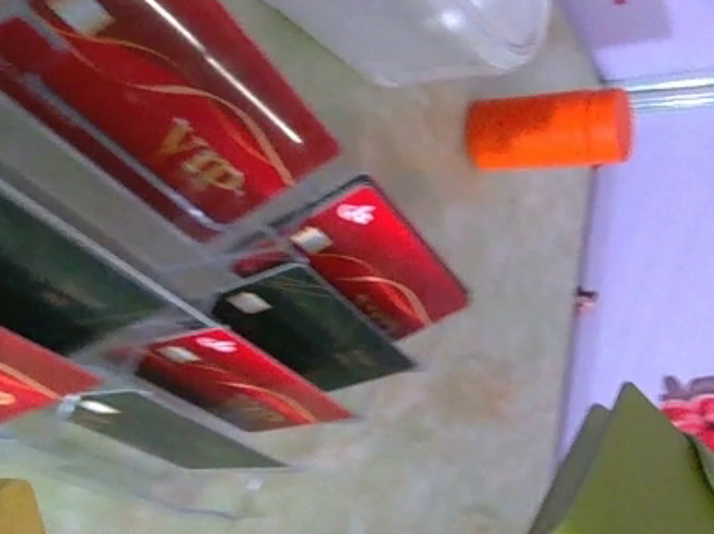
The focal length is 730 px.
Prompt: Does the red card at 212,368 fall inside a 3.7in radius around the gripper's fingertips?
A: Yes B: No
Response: B

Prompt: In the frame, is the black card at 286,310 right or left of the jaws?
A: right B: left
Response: B

